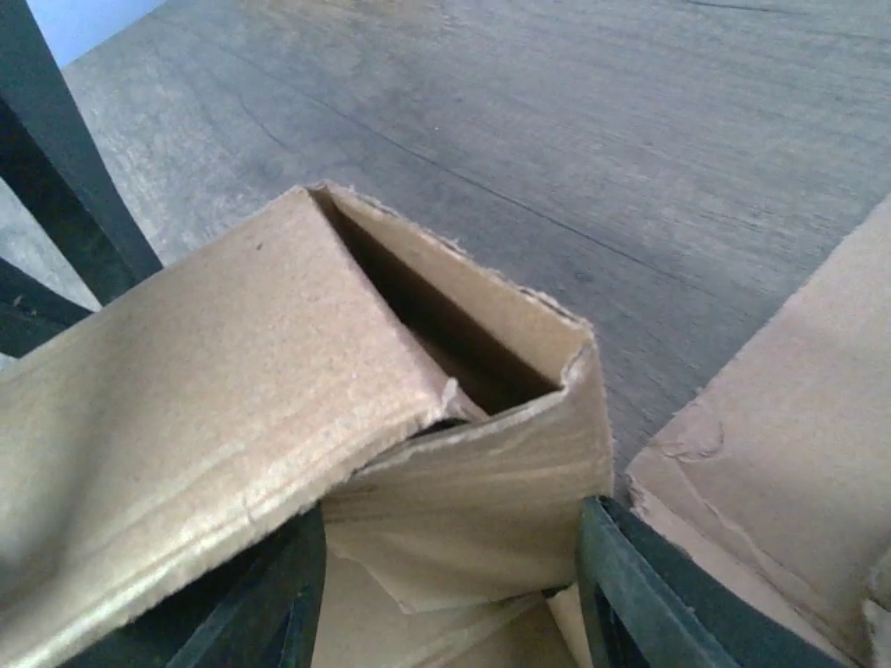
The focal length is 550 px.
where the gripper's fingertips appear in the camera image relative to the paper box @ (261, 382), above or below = below
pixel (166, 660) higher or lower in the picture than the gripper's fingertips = lower
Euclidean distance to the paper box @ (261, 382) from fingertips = 5cm
